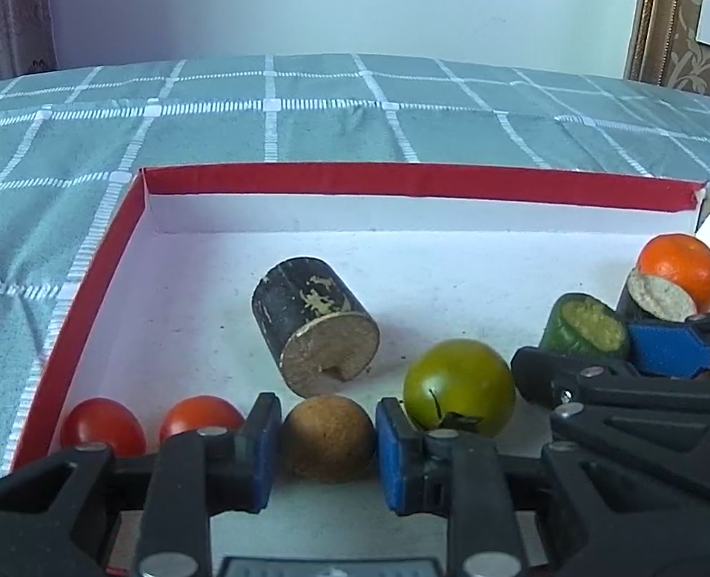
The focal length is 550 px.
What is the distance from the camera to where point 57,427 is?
13.9cm

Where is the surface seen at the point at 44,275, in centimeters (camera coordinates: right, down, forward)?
(-14.0, -0.5, 22.3)

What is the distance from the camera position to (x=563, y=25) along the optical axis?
927mm

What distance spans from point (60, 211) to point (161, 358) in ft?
0.441

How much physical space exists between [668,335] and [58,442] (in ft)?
0.635

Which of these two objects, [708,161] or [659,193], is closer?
[659,193]

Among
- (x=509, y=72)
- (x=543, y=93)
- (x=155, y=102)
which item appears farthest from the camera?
(x=509, y=72)

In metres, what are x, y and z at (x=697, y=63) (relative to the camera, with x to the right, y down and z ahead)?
(0.641, -0.409, 0.818)

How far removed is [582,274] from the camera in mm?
250

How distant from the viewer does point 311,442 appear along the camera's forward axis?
13.8 centimetres

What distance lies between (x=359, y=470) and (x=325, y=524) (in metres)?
0.020

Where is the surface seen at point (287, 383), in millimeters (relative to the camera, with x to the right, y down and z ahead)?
(-21, 30, 173)

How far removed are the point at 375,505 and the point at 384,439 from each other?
38 millimetres

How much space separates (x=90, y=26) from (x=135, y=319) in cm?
110.5

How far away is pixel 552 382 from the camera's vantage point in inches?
6.38

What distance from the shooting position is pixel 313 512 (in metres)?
0.148

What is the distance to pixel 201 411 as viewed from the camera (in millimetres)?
145

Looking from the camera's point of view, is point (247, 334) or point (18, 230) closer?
point (247, 334)

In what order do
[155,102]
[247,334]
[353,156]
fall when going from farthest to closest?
1. [155,102]
2. [353,156]
3. [247,334]

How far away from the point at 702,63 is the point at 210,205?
0.987 metres

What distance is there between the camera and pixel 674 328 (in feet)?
0.529

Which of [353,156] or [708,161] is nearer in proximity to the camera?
[353,156]

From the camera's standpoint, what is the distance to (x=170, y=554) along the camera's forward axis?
6.3 centimetres
